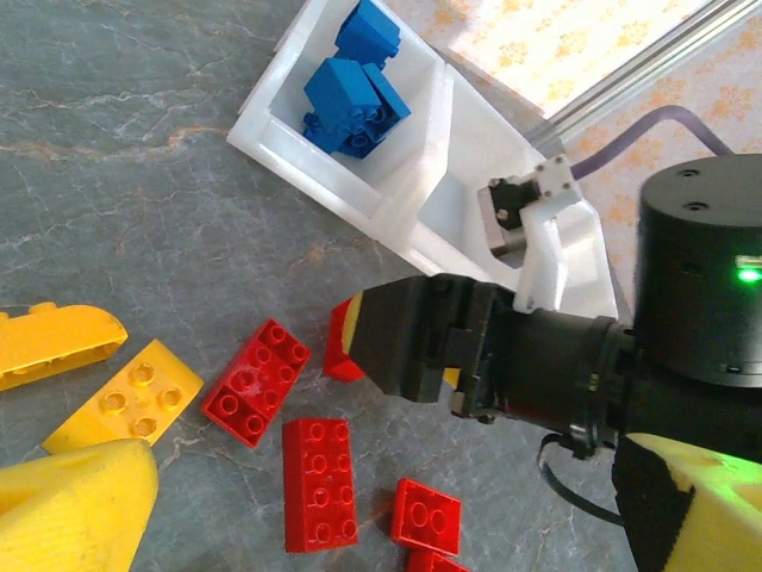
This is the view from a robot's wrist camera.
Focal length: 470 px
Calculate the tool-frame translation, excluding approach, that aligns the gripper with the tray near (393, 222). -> right: 8 millimeters, down: 31 millimeters
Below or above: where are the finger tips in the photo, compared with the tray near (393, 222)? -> below
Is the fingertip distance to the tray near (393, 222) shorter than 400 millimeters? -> yes
